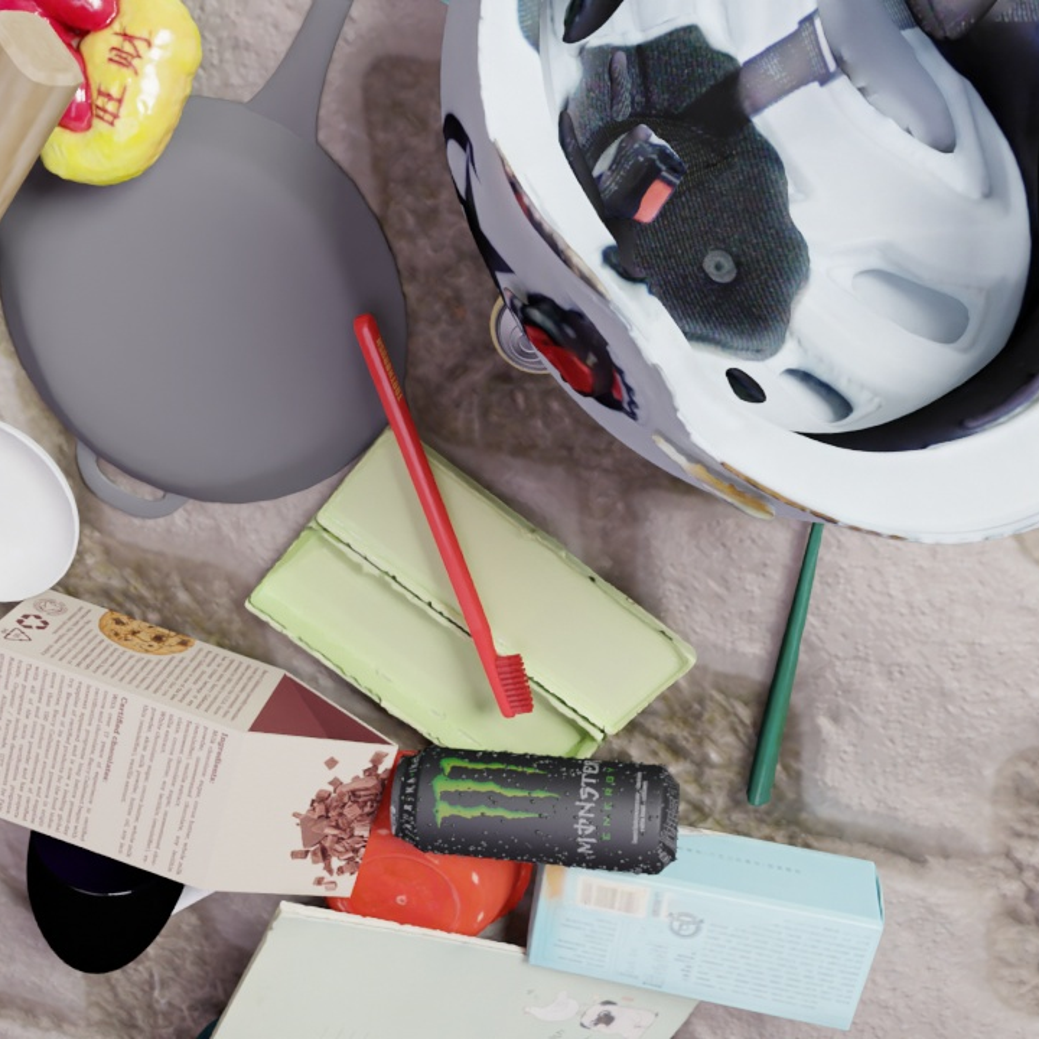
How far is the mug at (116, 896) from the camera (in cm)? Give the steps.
Opposite edges: (31, 834), (207, 895)
True span ≈ 10.4 cm
Apparent span = √((207 - 31)² + (895 - 834)²) = 186 px
Focal length ≈ 1320 px
Depth = focal length · true span / apparent span = 1320 · 10.4 / 186 = 73.8 cm
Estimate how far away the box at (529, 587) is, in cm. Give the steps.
Opposite edges: (317, 513), (615, 735)
True span ≈ 18.2 cm
Apparent span = √((615 - 317)² + (735 - 513)²) = 372 px
Depth = focal length · true span / apparent span = 1320 · 18.2 / 372 = 64.6 cm
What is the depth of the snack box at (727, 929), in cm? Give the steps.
Opposite edges: (537, 880), (875, 949)
True span ≈ 18.0 cm
Apparent span = √((875 - 537)² + (949 - 880)²) = 345 px
Depth = focal length · true span / apparent span = 1320 · 18.0 / 345 = 68.9 cm
